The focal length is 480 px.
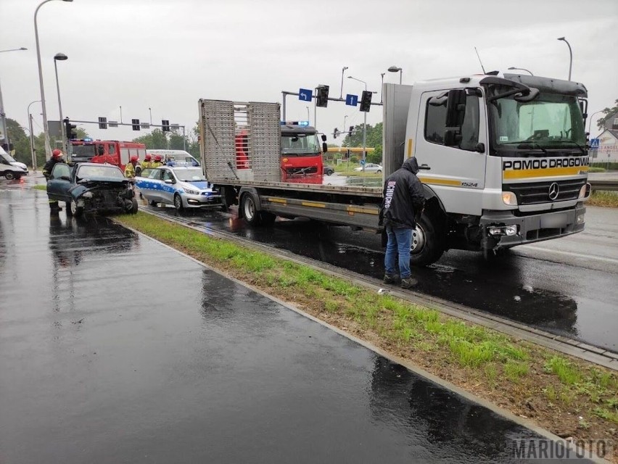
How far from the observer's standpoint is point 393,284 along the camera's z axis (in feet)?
22.7

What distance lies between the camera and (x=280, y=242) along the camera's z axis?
10625mm

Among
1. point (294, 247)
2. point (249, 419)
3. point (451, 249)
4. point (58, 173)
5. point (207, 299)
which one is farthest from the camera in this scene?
point (58, 173)

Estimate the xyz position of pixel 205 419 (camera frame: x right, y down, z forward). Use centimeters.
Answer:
(-71, 129, 332)

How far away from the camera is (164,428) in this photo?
321cm

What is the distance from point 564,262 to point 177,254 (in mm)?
6739

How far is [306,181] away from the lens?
36.4ft

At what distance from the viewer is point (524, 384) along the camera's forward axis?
375cm

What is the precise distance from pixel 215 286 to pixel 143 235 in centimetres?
492

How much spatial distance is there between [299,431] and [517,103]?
5.55m

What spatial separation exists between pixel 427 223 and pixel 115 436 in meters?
5.53

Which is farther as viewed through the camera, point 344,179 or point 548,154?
point 344,179

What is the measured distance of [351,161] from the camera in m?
61.4

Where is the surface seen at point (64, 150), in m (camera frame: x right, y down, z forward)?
(-17.89, -5.96, 35.12)

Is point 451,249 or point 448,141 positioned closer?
point 448,141

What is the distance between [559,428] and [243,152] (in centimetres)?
1154

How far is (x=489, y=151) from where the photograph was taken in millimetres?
6559

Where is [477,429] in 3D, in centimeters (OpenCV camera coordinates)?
(112, 131, 319)

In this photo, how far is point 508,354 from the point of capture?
4254mm

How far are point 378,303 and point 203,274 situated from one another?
9.46 ft

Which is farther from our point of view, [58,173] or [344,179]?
[58,173]

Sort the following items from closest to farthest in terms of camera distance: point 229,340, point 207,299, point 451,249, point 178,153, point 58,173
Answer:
point 229,340 < point 207,299 < point 451,249 < point 58,173 < point 178,153

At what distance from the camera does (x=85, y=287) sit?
21.6 feet
